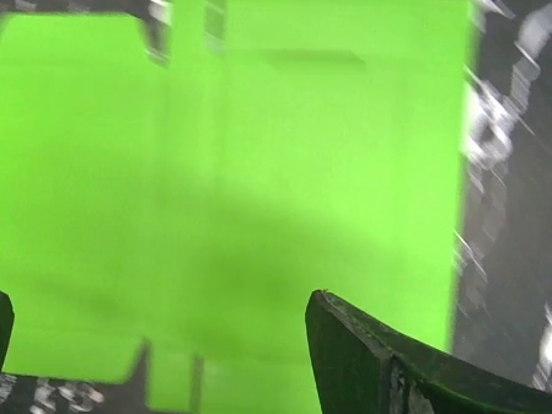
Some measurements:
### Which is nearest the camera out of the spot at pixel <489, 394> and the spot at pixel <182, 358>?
It looks like the spot at pixel <489, 394> is nearer.

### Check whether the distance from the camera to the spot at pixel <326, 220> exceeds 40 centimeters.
Nope

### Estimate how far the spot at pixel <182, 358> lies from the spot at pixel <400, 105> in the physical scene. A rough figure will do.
It comes to 14 centimeters.

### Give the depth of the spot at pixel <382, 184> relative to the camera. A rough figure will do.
Roughly 23 centimeters from the viewpoint.

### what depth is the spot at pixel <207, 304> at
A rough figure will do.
Somewhere near 23 centimeters.

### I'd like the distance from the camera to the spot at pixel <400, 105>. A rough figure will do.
Looks like 23 centimeters.

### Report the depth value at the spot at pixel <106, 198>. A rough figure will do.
The spot at pixel <106, 198> sits about 22 centimeters away.

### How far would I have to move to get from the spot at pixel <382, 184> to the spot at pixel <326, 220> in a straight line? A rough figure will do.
They're about 3 centimeters apart.

